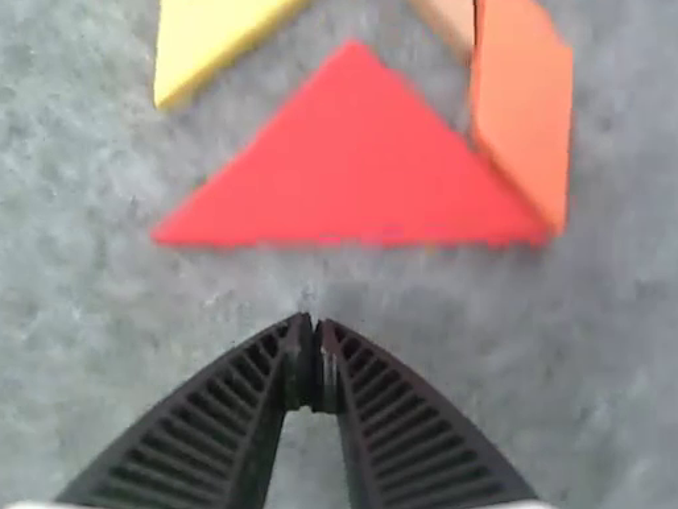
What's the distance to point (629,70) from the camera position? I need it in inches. Around 6.3 in
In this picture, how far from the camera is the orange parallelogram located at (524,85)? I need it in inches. Around 5.7 in
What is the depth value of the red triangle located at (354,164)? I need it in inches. Around 5.5 in
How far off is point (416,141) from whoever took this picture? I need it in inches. Around 5.6 in
